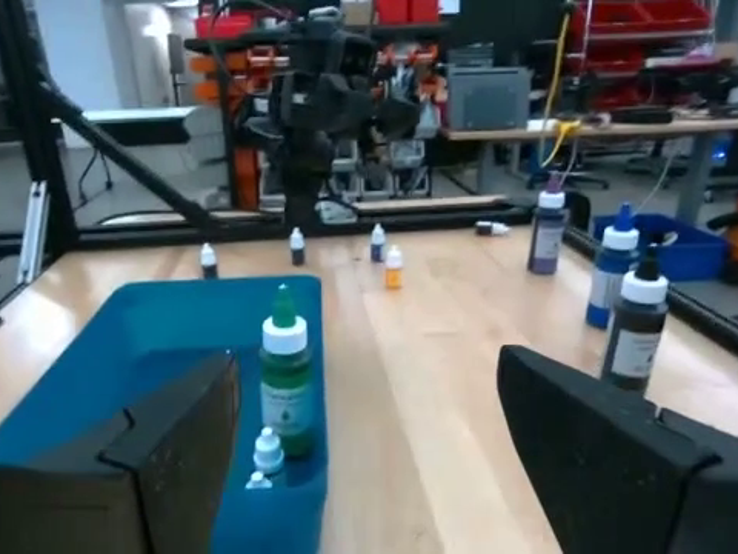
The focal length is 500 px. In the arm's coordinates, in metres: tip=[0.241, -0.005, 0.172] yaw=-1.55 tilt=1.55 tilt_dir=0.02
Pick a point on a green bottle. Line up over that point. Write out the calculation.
Green bottle: at (288, 383)
Going straight down, the gripper lands: below the picture
Gap right in the picture ≈ -0.038 m
Gap up in the picture ≈ 0.169 m
Picture right, in the arm's axes = (cos(yaw), sin(yaw)) = (cos(-1.55), sin(-1.55)) = (0.021, -1.000)
Picture up, in the arm's axes = (-sin(yaw), cos(yaw)) = (1.000, 0.021)
Move = gap right × picture right + gap up × picture up = -0.038 × (0.021, -1.000) + 0.169 × (1.000, 0.021) = (0.168, 0.042) m
New position = tip + move = (0.241, -0.005) + (0.168, 0.042) = (0.409, 0.037) m
Length of the move = √(0.168² + 0.042²) = 0.173 m
Lined up before the move (within 0.02 m)? 0.173 ≥ 0.02, so no
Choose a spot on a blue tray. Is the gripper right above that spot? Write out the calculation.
Blue tray: at (122, 383)
Going straight down, the gripper lands: below the picture
Gap right in the picture ≈ -0.193 m
Gap up in the picture ≈ 0.265 m
Picture right, in the arm's axes = (cos(yaw), sin(yaw)) = (cos(-1.55), sin(-1.55)) = (0.021, -1.000)
Picture up, in the arm's axes = (-sin(yaw), cos(yaw)) = (1.000, 0.021)
Move = gap right × picture right + gap up × picture up = -0.193 × (0.021, -1.000) + 0.265 × (1.000, 0.021) = (0.261, 0.199) m
New position = tip + move = (0.241, -0.005) + (0.261, 0.199) = (0.502, 0.194) m
Length of the move = √(0.261² + 0.199²) = 0.328 m
Lined up (within 0.02 m)? 0.328 ≥ 0.02, so no
